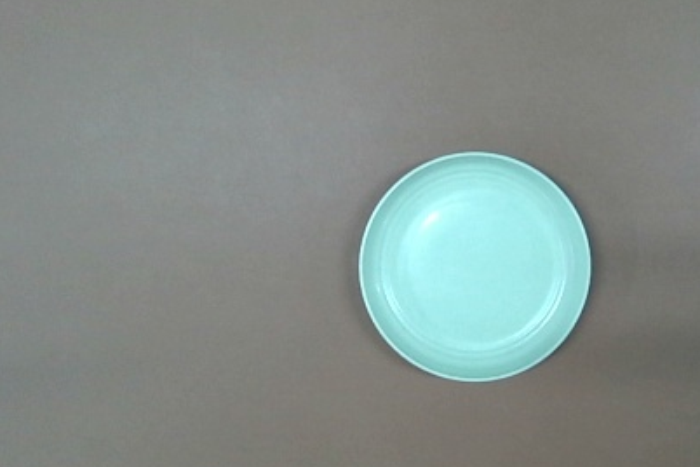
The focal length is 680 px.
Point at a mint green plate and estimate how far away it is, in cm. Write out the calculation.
Location: (474, 248)
Opposite edges: (359, 266), (589, 266)
Size in pixels = 589 − 359 = 230 px
Physical size ≈ 19.9 cm
Distance = focal length × physical size / size in pixels = 680 × 19.9 / 230 = 58.8 cm
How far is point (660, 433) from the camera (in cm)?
62.5
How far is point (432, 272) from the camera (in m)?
0.606
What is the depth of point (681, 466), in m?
0.628
